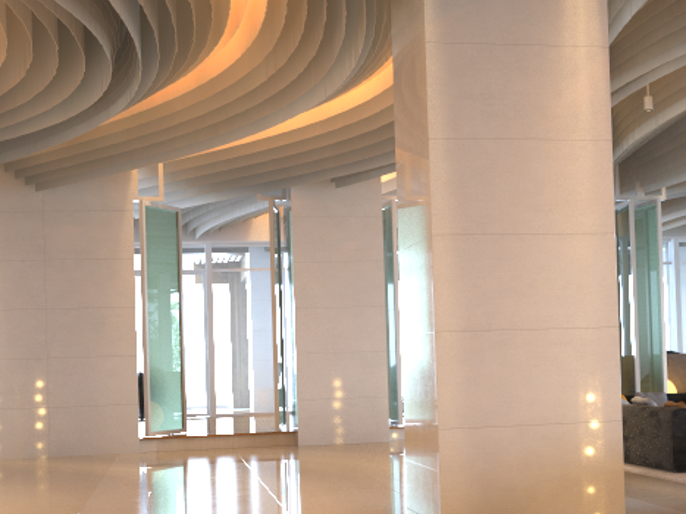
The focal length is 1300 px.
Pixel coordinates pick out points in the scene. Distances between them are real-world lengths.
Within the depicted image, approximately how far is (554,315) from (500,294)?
39 cm

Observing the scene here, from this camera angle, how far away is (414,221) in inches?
353

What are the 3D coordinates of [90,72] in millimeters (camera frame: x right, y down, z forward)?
(-2261, -1656, 12262)

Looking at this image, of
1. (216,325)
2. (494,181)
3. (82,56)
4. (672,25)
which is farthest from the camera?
(216,325)

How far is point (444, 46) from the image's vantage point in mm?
8514

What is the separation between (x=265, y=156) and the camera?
17.2m

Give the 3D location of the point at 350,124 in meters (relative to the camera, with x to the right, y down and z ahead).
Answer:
(0.10, -1.56, 15.55)

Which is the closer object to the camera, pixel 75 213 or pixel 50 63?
pixel 50 63

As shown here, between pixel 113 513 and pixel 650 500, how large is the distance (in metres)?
4.03

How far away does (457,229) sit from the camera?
8.42 meters

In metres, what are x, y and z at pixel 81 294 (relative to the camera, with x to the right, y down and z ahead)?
(-3.44, 0.51, 17.82)

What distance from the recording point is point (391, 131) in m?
15.0

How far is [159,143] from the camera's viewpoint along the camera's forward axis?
1541cm

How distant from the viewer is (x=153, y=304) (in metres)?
18.2

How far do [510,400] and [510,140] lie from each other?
1701 mm

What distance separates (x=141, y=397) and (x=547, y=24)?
1187 cm

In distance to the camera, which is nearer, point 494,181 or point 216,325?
point 494,181

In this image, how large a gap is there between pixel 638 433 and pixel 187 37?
5.41 meters

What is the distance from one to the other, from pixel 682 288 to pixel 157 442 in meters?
13.1

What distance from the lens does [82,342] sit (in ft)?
58.3

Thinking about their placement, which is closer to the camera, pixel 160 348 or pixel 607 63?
pixel 607 63

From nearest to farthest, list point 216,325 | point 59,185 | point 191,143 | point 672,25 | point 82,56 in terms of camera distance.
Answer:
1. point 672,25
2. point 82,56
3. point 191,143
4. point 59,185
5. point 216,325

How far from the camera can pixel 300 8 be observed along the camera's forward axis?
35.4ft
